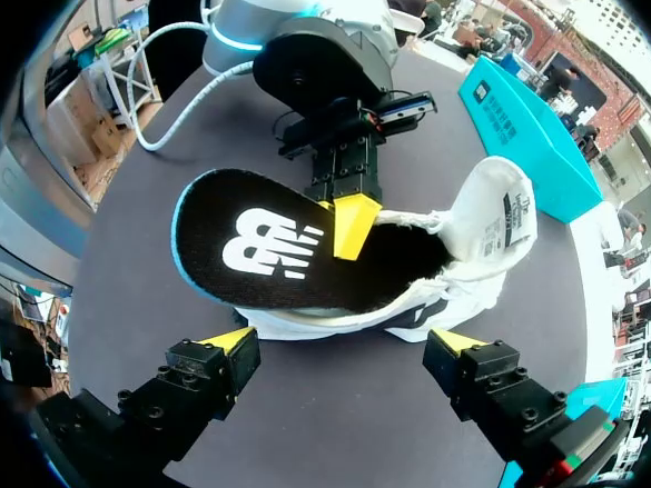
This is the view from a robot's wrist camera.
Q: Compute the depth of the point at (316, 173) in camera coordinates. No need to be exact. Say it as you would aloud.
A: Seventeen centimetres
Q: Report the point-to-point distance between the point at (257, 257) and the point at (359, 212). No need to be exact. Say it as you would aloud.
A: Six centimetres
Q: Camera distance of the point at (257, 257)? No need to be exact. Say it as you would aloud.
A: Ten centimetres
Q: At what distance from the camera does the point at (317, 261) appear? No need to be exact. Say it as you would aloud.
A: Thirteen centimetres
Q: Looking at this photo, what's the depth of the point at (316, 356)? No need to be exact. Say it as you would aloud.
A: Twenty centimetres
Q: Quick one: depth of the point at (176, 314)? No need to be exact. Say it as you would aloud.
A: Nineteen centimetres
